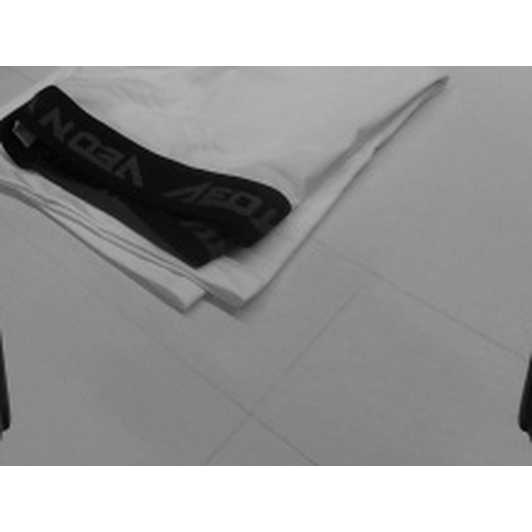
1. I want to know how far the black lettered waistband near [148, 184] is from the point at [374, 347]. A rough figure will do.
about 5 inches
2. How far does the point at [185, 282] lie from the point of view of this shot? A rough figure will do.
about 10 inches
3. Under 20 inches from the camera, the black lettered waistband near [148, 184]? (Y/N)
Y
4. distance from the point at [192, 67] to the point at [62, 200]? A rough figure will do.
about 5 inches
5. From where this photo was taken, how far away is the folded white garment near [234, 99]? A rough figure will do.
about 13 inches
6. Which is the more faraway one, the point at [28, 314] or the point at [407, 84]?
the point at [407, 84]
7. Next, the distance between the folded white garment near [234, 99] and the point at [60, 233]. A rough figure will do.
about 5 inches
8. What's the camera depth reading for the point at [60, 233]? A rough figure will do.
about 11 inches
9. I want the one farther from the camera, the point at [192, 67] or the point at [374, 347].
the point at [192, 67]
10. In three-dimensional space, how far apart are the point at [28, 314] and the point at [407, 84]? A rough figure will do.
about 10 inches
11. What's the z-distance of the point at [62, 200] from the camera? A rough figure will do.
about 11 inches
